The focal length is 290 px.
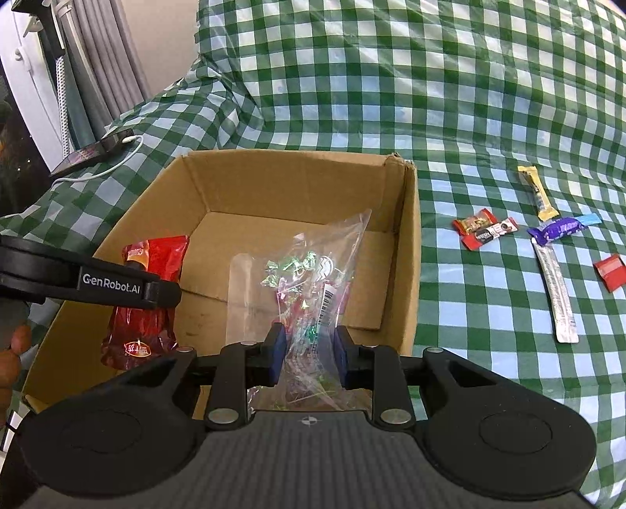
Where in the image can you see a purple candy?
(560, 229)

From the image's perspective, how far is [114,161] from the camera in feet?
0.996

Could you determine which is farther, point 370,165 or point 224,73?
point 224,73

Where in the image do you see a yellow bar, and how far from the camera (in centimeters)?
(536,192), 35.5 centimeters

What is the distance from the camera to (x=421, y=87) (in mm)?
427

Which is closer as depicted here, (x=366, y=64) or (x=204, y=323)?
(x=204, y=323)

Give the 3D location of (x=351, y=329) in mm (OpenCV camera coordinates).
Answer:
(36, 62, 262)

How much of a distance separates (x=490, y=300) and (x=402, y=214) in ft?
0.469

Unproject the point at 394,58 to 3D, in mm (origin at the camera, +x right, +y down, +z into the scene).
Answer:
(146, -356, 409)

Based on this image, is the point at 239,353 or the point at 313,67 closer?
the point at 239,353

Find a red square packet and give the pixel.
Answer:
(610, 270)

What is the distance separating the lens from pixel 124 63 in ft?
2.014

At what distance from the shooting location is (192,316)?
29.0cm

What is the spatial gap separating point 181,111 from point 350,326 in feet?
1.414

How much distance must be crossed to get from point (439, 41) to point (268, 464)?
574mm

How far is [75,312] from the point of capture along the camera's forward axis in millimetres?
199

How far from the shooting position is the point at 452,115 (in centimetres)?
44.0

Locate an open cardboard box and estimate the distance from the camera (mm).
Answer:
[290, 176], 314 mm

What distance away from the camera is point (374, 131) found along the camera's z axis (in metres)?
0.503

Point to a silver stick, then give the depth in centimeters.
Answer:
[558,290], 26.6 centimeters

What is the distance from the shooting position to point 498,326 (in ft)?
0.866

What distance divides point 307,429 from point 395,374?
0.033 meters
